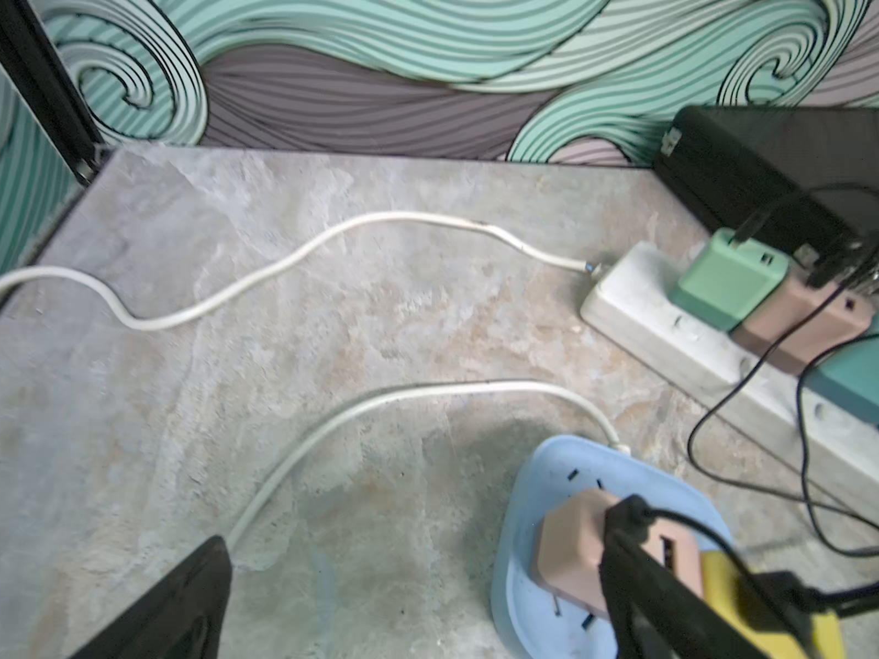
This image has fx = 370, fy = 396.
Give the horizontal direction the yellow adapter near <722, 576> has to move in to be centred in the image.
Left.

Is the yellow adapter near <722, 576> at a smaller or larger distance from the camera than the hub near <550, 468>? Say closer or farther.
Closer.

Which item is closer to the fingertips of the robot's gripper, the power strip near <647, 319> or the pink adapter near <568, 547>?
The pink adapter.

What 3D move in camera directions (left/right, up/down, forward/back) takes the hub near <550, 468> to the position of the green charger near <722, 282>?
Right 11.9 cm; up 9.2 cm; forward 3.9 cm.

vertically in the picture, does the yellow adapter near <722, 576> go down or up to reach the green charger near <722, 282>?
Up.

